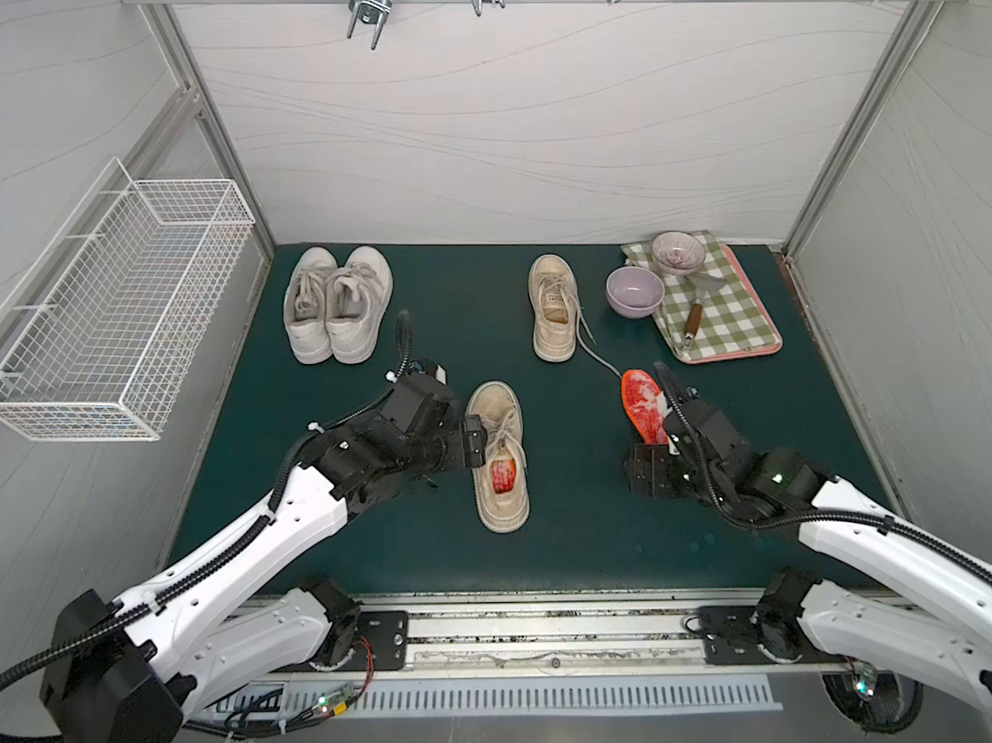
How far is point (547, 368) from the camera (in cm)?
103.9
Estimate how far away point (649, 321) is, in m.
1.097
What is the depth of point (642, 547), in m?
0.834
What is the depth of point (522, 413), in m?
0.968
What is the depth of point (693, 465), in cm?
62.0
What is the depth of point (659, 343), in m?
1.081
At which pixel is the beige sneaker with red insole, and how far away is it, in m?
(552, 278), 1.079 m
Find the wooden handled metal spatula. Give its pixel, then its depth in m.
(704, 286), 1.136 m
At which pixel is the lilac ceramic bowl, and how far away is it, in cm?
(633, 291), 112.5 cm
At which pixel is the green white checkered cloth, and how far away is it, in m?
(720, 323), 1.099 m
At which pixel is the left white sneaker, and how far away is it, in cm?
(305, 308), 104.0 cm
